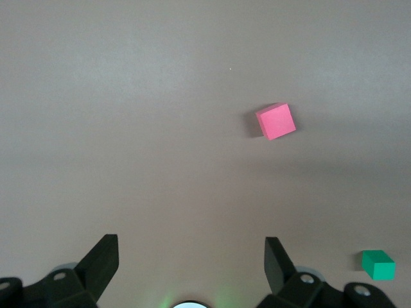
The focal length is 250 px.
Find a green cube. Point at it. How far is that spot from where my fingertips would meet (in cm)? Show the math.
Where the fingertips would meet: at (191, 251), depth ≈ 16.4 cm
Green cube: at (378, 264), depth ≈ 60.1 cm
Ahead = object depth - fingertip depth = 60.1 - 16.4 = 43.7 cm
Right of the fingertips ≈ 42.7 cm
Down from the fingertips ≈ 20.1 cm
Distance = sqrt(ahead^2 + right^2 + down^2) = sqrt(43.7^2 + 42.7^2 + 20.1^2) = 64.3 cm
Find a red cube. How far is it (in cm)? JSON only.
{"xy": [275, 121], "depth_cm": 51.4}
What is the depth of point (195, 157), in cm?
60.0
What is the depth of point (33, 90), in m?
0.574
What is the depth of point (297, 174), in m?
0.601
